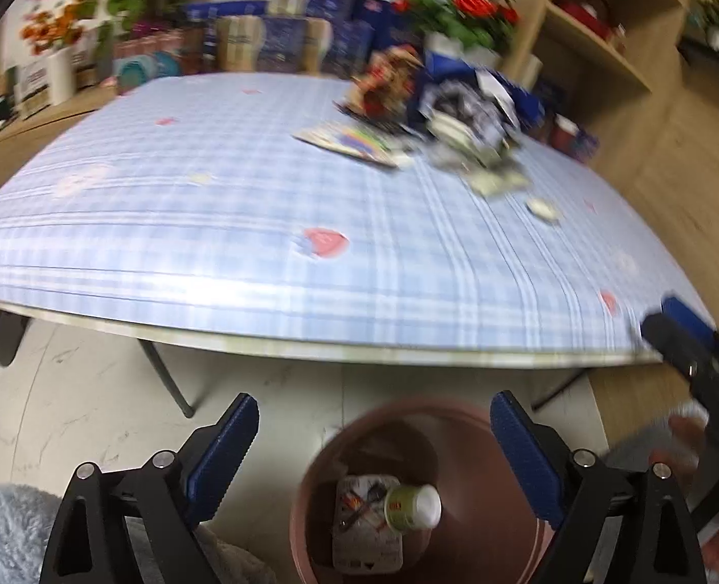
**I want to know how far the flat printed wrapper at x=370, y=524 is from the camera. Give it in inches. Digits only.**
14.8

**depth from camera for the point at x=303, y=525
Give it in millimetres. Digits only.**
195

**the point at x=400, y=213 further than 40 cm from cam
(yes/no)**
No

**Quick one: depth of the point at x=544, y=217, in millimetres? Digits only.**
279

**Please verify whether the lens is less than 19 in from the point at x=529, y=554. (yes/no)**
Yes

